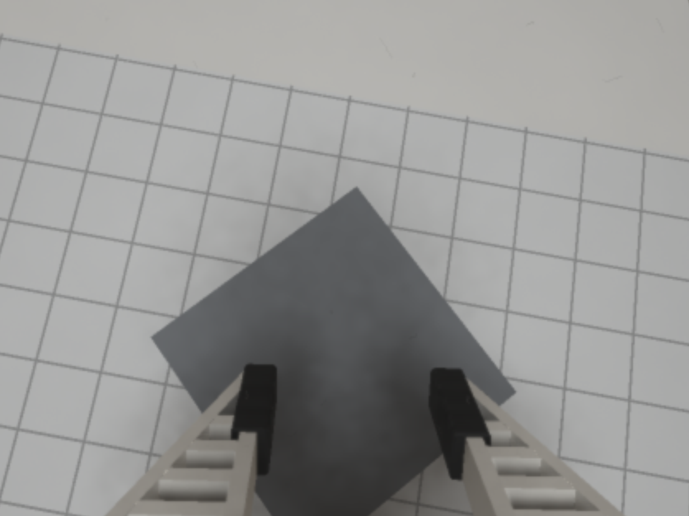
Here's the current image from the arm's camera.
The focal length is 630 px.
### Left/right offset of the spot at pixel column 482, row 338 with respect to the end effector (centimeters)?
right by 5.7 cm

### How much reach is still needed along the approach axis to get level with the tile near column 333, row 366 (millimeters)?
about 89 mm

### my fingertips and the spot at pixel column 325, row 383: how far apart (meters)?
about 0.100 m

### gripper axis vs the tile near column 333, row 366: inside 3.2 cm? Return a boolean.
false

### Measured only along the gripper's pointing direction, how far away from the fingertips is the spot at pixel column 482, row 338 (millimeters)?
about 98 mm

